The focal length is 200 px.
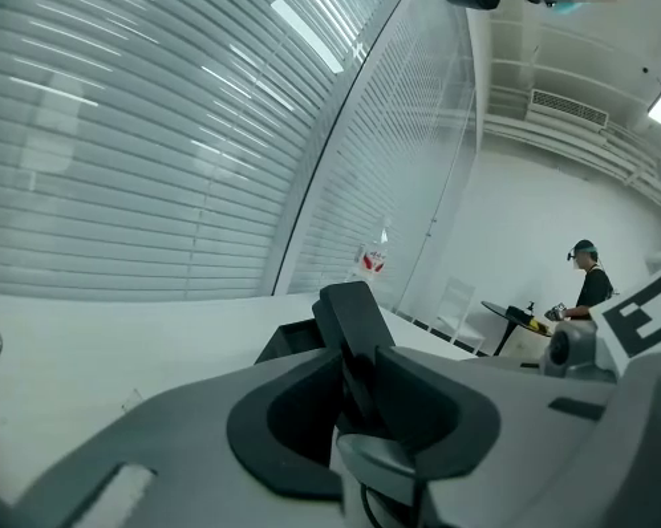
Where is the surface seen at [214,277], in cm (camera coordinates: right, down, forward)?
(-19.3, 2.5, 31.4)

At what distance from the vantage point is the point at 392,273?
946 millimetres

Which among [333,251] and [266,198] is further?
[333,251]

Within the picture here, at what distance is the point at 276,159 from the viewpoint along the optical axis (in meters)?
0.309

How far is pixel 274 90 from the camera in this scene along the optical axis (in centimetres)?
24.5

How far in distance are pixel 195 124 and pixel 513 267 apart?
8.921 feet

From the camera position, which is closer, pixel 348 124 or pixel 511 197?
pixel 348 124

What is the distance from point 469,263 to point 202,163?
2.472m

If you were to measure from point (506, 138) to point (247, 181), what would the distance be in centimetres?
305.2

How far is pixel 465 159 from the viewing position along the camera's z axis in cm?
141.0

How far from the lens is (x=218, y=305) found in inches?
11.56

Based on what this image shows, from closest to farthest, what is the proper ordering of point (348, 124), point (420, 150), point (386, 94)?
1. point (348, 124)
2. point (386, 94)
3. point (420, 150)

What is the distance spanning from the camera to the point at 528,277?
1.644m

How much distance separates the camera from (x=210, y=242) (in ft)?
0.947

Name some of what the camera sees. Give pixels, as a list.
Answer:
- person (587, 291)

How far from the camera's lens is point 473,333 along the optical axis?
162.0 cm

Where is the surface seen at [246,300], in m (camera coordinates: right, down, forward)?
(-0.146, 0.064, 0.337)

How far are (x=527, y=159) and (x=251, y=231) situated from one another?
9.918 ft
